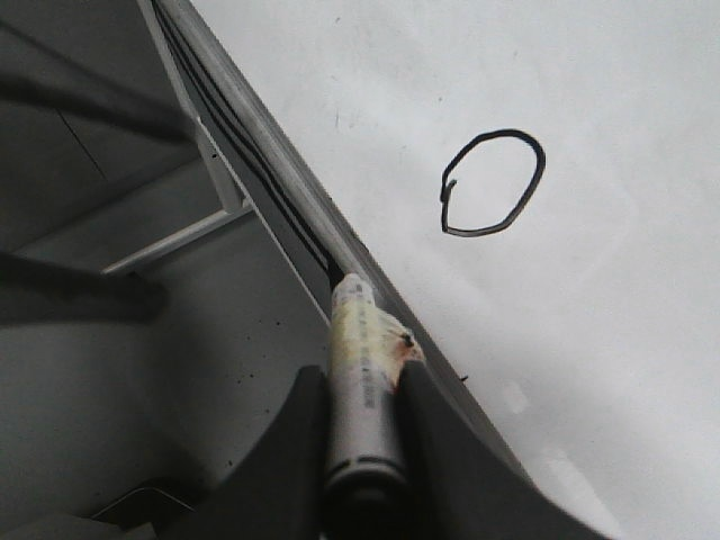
Depth to the held marker near (360, 384), please. (Unit: centimetres) Roughly is fine.
=> around 11 cm
The surface at (464, 98) vs the surface at (619, 104), which is nearer the lens?
=> the surface at (619, 104)
Depth estimate for the surface at (623, 260), please. (Unit: centimetres) Roughly is fine.
=> around 19 cm
Camera distance of the surface at (47, 507)? (Unit: centimetres) Roughly is fine.
=> around 104 cm
Could you figure out which of the surface at (623, 387) and the surface at (398, 342) is farther away?
=> the surface at (623, 387)
What's the distance from my viewpoint to the surface at (527, 92)? (Unit: centimetres) Roughly is fine.
=> around 20 cm
How far is the held marker near (360, 384) located from the surface at (619, 104)? (Unit: centimetres) Roughly is fine.
=> around 14 cm
